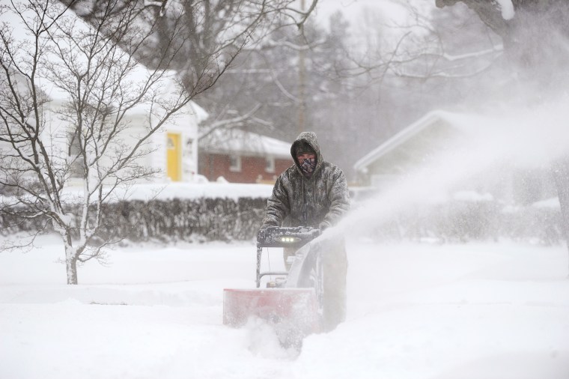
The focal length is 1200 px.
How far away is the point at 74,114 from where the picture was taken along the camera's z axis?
50.8 feet

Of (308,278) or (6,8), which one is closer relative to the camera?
(308,278)

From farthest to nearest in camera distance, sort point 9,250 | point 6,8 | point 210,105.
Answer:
point 210,105
point 9,250
point 6,8

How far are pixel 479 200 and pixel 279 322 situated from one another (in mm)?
24423

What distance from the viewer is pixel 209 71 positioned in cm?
1573

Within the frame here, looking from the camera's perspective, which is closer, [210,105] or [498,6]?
[498,6]

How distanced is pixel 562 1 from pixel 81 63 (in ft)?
22.7

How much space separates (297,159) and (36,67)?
3.78 metres

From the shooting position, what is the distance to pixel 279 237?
440 inches

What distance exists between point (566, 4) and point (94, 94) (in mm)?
6947

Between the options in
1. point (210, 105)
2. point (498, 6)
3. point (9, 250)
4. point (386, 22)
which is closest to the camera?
point (498, 6)

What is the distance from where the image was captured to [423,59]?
30.4m

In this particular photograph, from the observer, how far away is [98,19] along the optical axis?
14.5 meters

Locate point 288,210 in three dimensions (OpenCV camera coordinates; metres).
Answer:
(0.04, 0.22, 12.91)

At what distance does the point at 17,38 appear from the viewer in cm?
1631

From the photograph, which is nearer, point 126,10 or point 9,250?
point 126,10

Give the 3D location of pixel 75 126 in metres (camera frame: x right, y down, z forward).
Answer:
(-2.68, -0.81, 15.37)

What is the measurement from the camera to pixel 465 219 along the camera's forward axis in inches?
1350

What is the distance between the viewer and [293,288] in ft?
32.2

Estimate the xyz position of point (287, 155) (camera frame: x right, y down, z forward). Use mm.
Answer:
(169, -2202, 77562)

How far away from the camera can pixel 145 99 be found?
15.1 meters

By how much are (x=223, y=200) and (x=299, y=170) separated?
19972 millimetres

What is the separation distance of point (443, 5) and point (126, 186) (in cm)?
578
